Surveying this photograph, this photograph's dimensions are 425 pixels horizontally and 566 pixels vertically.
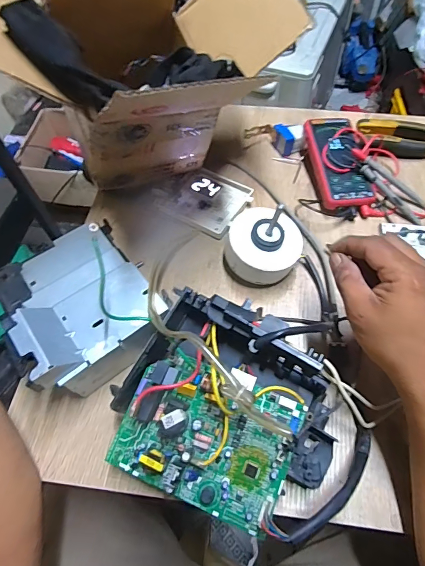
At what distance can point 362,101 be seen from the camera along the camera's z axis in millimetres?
1659

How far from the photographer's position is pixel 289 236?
0.444 meters

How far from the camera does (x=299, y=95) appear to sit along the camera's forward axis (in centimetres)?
102.9

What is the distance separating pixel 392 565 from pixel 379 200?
46.6 centimetres

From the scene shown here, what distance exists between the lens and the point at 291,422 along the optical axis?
0.344m

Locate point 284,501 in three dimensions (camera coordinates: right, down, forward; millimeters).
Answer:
(72, 210, 364)

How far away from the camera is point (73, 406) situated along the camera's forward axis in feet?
1.378

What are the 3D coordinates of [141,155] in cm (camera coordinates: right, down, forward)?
(-8.6, -16.1, 46.1)

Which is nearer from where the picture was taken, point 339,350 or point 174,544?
point 339,350

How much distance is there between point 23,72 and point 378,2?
189.8 cm

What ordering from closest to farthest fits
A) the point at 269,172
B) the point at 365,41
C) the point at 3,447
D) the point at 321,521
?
the point at 321,521
the point at 3,447
the point at 269,172
the point at 365,41

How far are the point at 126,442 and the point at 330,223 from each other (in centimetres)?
37.1

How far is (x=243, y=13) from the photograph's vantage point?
16.18 inches

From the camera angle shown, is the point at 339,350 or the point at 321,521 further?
the point at 339,350

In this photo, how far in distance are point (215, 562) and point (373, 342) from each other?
48.1 centimetres

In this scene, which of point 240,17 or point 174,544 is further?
point 174,544

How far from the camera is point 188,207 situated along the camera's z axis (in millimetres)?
525

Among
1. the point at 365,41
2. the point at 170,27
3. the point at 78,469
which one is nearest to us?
the point at 78,469

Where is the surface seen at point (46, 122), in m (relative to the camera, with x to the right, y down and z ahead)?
(-0.550, -0.548, 1.265)

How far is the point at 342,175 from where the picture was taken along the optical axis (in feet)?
1.658

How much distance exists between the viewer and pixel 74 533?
0.491 meters

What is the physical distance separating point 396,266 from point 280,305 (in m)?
0.182

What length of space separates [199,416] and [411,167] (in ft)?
1.586
